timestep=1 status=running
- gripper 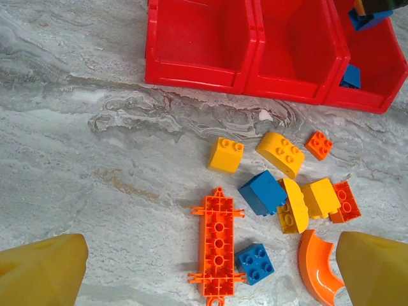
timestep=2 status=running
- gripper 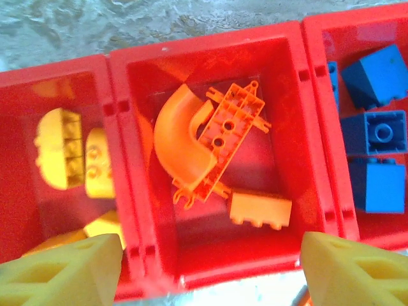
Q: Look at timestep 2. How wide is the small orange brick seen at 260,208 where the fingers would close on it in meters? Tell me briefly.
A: About 0.026 metres.
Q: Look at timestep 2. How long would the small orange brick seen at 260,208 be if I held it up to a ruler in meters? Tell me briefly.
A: I make the small orange brick seen at 260,208 about 0.047 metres.
